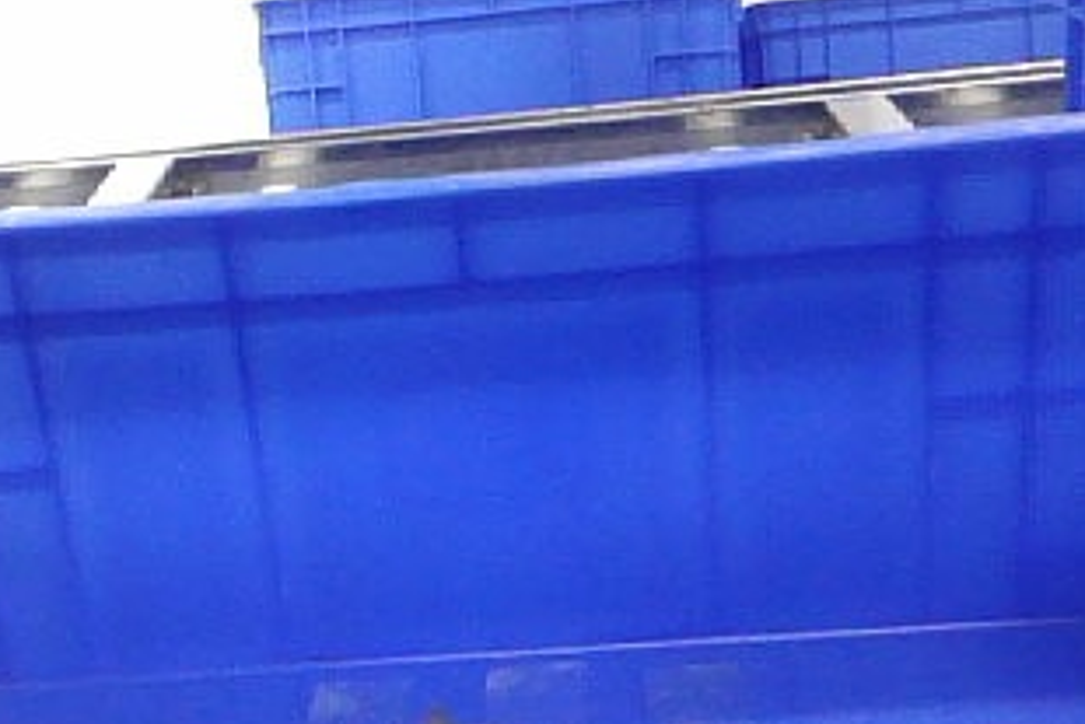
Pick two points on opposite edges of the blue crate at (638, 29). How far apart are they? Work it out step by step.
True span ≈ 42.3 cm
Edge pixels: (263, 68), (736, 21)
Apparent span = √((736 - 263)² + (68 - 21)²) = 475 px
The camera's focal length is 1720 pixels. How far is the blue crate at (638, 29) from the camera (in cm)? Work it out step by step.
Distance = focal length × true span / apparent span = 1720 × 42.3 / 475 = 153.2 cm
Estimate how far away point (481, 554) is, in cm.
54.2
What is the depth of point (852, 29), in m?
1.836
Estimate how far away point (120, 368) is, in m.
0.524
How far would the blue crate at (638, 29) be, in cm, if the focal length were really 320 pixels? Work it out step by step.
Distance = focal length × true span / apparent span = 320 × 42.3 / 475 = 28.5 cm
